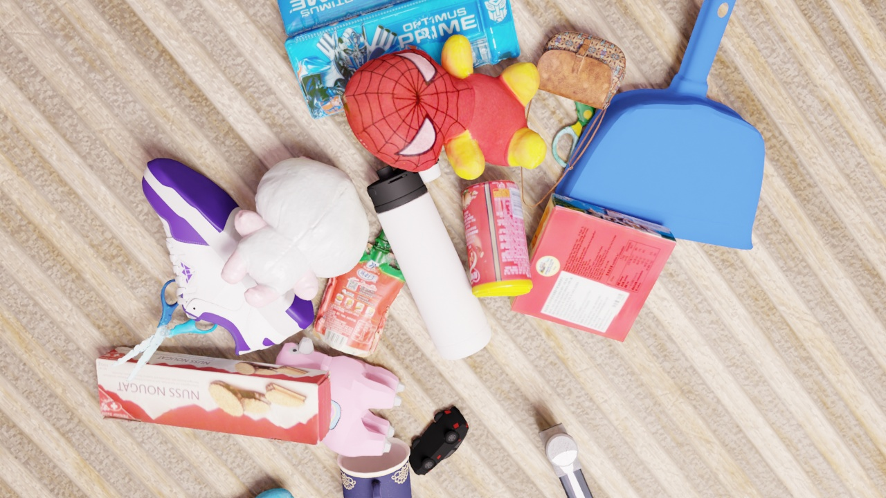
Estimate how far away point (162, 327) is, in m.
0.705
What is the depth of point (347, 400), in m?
0.715
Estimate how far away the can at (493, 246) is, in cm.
70.6
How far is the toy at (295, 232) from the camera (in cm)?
67.4
